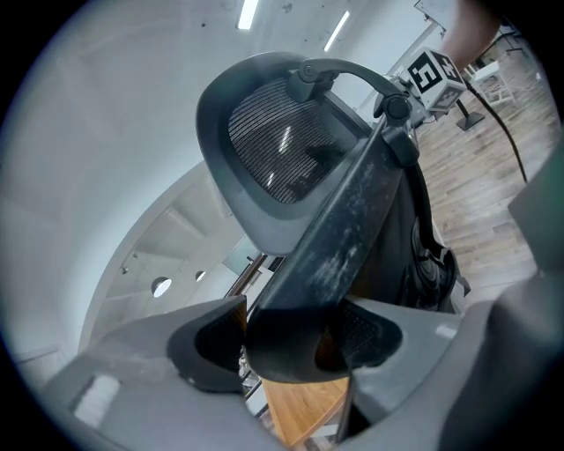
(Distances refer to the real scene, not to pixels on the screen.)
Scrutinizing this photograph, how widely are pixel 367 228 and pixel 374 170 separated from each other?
0.179ft

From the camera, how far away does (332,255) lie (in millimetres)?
93

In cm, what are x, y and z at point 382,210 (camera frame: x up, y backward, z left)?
(1.4, -10.1, -8.6)

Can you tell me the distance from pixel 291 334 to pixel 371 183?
140 mm

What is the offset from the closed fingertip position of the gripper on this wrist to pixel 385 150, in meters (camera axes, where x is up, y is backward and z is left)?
(0.131, 0.006, -0.095)

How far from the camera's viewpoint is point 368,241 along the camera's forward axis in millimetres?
98

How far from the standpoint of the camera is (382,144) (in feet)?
0.34

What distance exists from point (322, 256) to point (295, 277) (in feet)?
0.08

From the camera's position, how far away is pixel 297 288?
8.8 cm

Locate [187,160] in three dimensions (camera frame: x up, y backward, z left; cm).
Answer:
(66.3, -108.1, 96.6)

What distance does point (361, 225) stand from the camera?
0.10m

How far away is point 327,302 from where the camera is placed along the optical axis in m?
0.09

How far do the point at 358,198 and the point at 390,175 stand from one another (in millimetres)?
52

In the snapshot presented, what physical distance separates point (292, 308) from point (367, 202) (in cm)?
10.3

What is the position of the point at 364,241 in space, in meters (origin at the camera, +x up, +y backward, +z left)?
(-0.012, -0.097, -0.065)

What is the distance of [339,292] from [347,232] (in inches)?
1.87

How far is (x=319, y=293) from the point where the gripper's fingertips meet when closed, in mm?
27

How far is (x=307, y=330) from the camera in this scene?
0.291 feet

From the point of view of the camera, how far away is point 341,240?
0.10 meters

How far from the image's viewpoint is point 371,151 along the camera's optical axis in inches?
3.98
